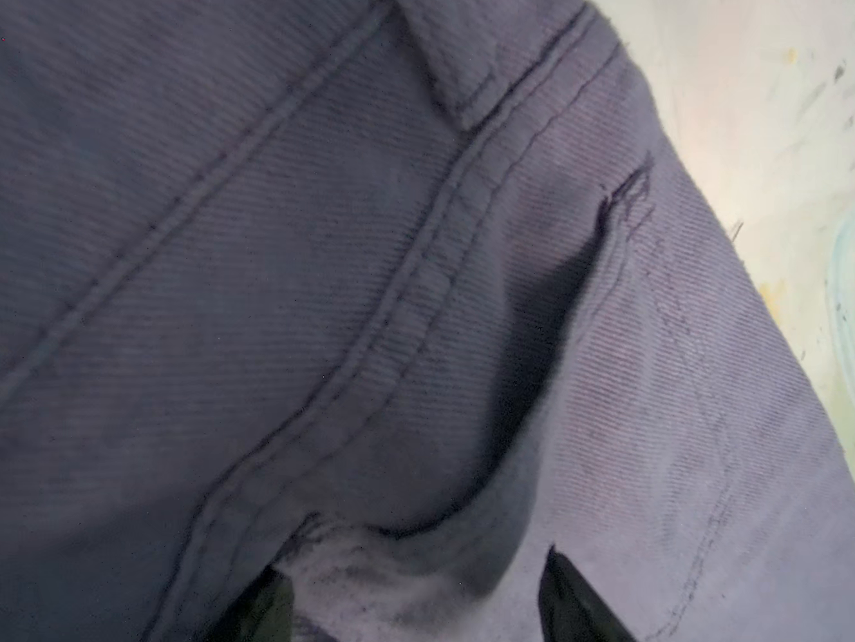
- gripper move toward the trousers near <280, 270>: left by 1.0 inches / up by 2.3 inches / forward by 0.4 inches
